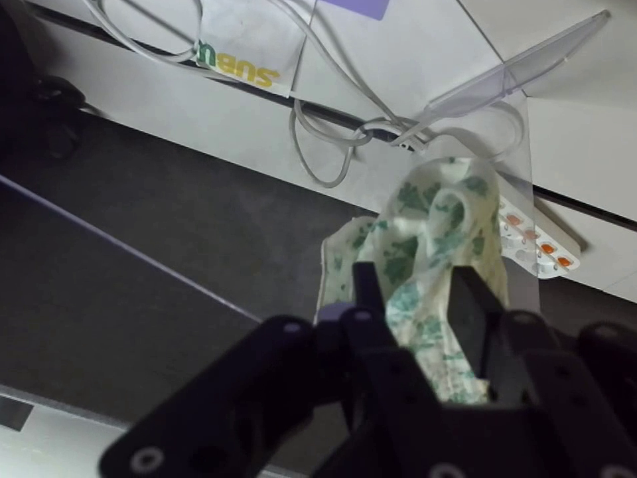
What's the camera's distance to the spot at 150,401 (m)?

0.624 m

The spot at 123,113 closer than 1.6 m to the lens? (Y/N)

Y

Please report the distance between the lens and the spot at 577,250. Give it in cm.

71.6 cm

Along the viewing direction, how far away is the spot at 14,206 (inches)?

27.7 in

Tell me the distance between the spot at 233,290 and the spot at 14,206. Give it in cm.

33.2 cm

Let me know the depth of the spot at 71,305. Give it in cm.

65.7 cm

